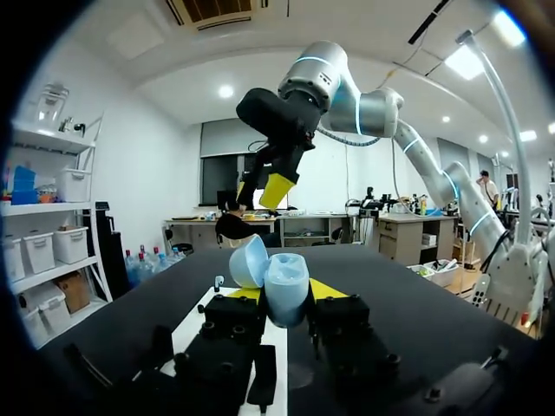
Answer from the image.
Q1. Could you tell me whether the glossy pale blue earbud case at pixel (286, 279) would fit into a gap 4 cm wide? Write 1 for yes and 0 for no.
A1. 1

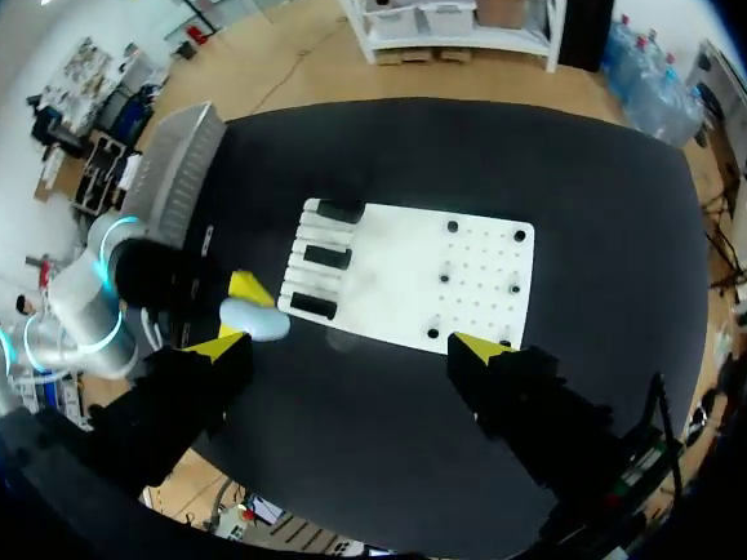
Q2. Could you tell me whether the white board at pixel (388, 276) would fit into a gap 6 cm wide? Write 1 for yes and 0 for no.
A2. 0

